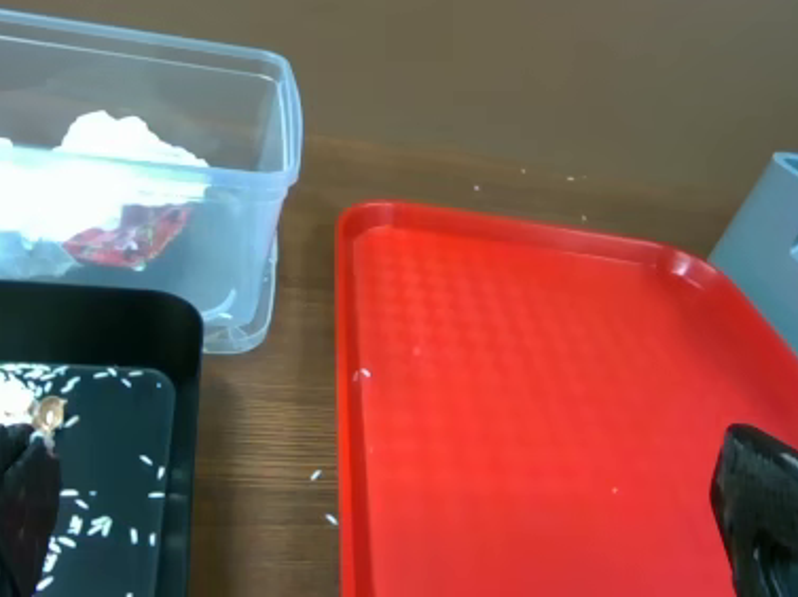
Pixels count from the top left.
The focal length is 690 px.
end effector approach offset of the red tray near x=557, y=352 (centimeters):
26.4
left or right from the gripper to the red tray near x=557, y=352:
right
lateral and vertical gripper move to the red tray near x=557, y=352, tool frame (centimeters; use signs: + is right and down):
[10.3, 18.1]
